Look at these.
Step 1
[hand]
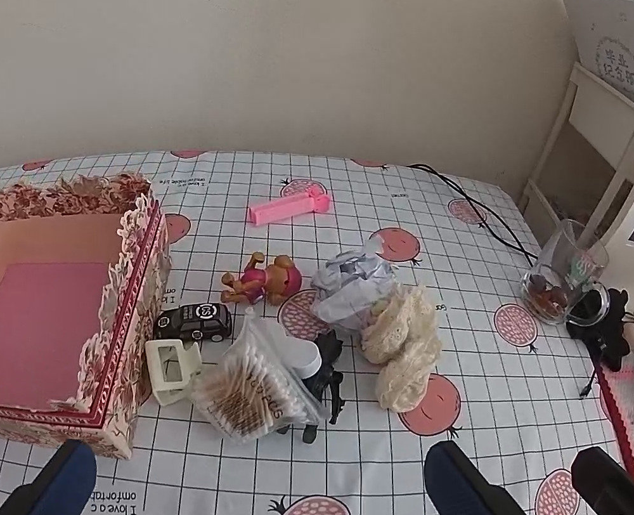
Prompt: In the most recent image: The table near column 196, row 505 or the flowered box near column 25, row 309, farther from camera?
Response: The more distant is the flowered box.

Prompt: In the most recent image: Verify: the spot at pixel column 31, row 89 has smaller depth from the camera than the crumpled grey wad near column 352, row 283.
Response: no

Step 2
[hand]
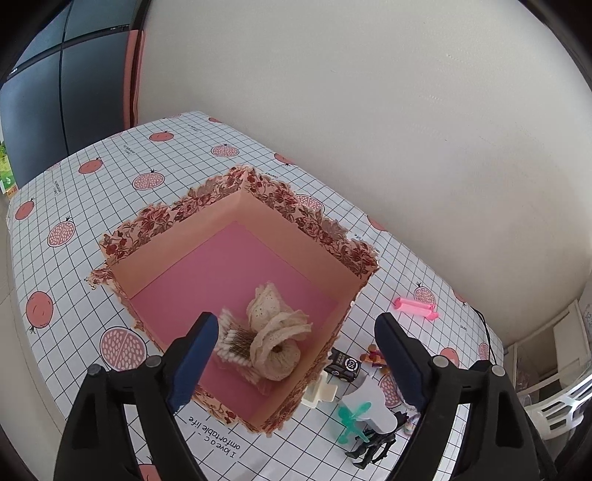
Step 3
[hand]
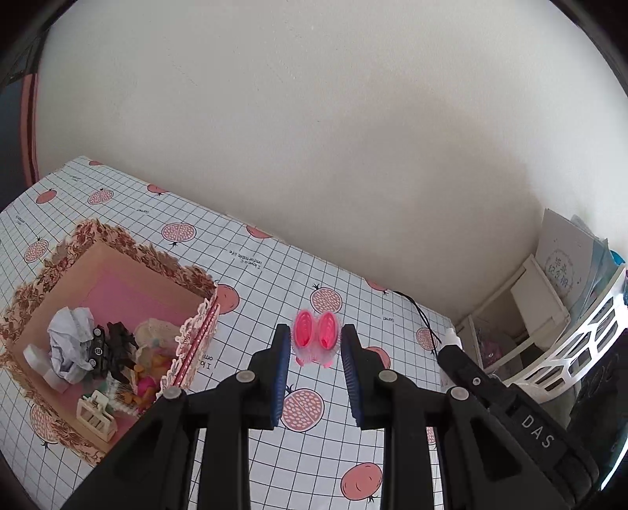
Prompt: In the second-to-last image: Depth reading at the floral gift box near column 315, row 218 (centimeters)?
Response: 28.9 cm from the camera.

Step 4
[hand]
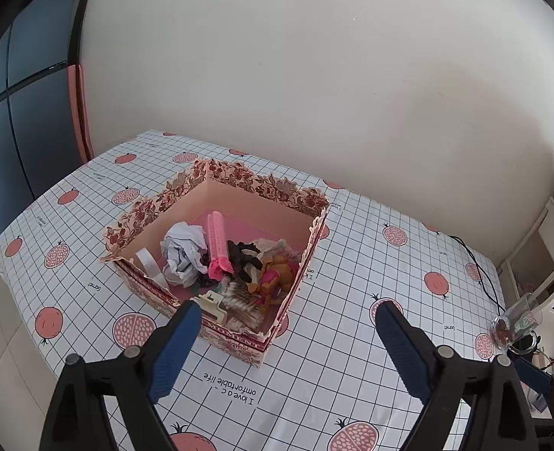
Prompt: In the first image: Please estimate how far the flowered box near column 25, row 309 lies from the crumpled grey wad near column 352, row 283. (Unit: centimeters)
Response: Best guess: 35.5 cm.

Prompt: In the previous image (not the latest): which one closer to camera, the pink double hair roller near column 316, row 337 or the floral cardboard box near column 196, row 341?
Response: That would be the pink double hair roller.

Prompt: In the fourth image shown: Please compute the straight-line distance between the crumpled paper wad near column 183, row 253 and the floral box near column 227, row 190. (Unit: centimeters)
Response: It comes to 16.0 cm.

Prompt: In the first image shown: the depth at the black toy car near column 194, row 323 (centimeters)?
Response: About 33.5 cm.

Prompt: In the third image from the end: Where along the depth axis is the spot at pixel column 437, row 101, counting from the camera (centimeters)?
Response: About 33.1 cm.

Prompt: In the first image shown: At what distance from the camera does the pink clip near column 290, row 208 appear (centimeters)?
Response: Close to 48.9 cm.

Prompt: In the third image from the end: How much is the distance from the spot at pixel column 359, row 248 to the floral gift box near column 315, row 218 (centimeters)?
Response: roughly 6.8 cm

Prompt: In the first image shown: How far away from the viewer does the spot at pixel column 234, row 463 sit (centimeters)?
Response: Close to 27.3 cm.

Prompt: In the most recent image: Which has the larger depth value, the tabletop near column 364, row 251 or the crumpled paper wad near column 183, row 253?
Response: That would be the tabletop.

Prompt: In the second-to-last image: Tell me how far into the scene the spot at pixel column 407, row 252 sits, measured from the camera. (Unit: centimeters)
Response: Estimated at 55.7 cm.

